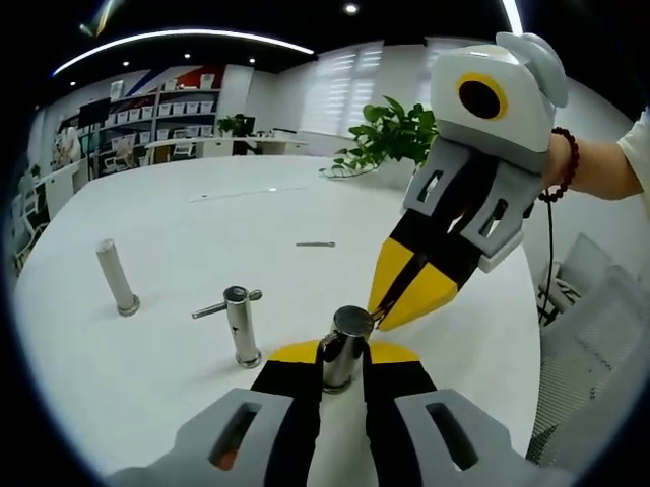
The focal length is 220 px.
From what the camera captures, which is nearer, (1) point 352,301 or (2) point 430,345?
(2) point 430,345

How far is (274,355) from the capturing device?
0.274ft

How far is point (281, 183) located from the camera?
0.529 m

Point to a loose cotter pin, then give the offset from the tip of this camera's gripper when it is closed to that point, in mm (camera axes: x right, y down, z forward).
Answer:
(316, 245), offset (-35, -62, 165)

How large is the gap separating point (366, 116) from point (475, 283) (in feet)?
2.499

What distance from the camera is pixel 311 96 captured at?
3369 millimetres

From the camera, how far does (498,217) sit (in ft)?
0.319

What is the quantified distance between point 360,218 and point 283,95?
5127 mm

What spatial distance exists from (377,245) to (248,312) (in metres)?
0.245

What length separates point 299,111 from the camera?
3.680 m

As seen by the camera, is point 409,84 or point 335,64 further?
point 335,64

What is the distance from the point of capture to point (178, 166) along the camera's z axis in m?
0.577

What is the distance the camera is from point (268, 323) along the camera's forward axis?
15.7cm

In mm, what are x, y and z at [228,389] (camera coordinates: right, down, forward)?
(-71, 90, 100)

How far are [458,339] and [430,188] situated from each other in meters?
0.151

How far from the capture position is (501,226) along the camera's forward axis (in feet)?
0.293

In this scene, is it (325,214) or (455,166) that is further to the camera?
(325,214)

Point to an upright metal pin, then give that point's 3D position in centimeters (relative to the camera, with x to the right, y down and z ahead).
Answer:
(344, 339), at (0.2, 4.3, 9.4)

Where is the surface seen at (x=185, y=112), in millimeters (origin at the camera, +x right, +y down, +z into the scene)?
(-3315, -2901, 2995)
